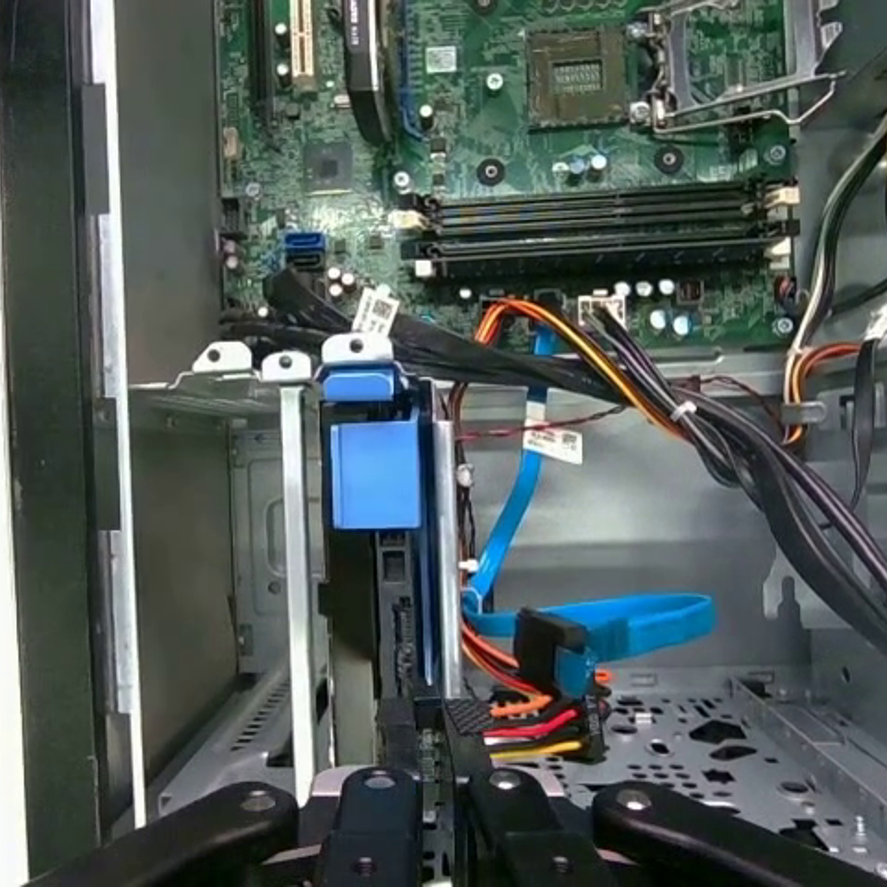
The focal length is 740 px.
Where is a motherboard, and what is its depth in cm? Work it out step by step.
Position in the image: (457, 156)
Edges: (222, 174), (793, 174)
Size in the image = 793 - 222 = 571 px
Physical size ≈ 24.4 cm
Distance from the camera = focal length · physical size / size in the image = 740 · 24.4 / 571 = 31.6 cm
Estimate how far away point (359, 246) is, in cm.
32.1
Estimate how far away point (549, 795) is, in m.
0.112
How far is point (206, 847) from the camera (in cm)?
9.3
